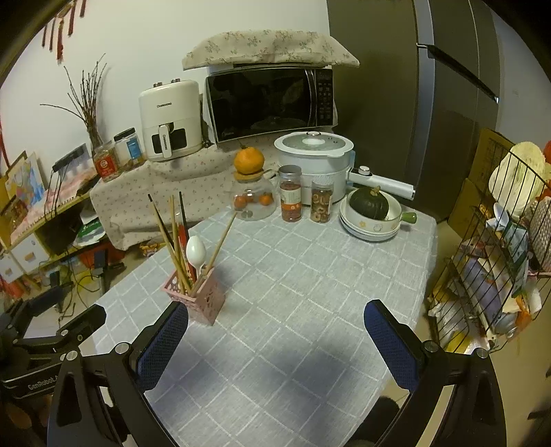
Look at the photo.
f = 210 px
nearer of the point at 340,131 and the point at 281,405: point at 281,405
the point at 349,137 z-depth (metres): 0.900
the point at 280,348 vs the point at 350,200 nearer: point at 280,348
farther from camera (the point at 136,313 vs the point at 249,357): point at 136,313
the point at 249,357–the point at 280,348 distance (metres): 0.057
